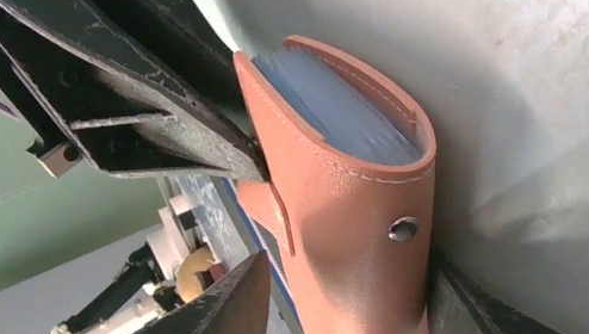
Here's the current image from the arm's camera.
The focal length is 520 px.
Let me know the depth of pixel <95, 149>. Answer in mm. ~203 mm.
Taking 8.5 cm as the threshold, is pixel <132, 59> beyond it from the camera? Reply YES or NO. YES.
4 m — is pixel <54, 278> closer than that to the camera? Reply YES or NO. YES.
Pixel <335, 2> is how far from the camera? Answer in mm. ~140 mm.
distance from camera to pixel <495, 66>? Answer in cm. ~9.3 cm.
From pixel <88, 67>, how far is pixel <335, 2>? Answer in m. ~0.098 m.
